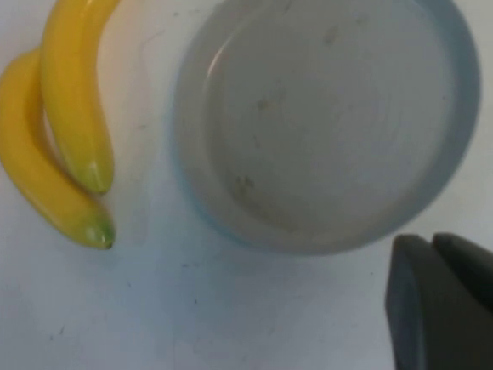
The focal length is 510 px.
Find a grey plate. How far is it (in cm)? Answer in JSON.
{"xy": [330, 100], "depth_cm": 31.5}
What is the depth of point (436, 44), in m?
0.291
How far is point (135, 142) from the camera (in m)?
0.373
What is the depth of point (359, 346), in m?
0.285
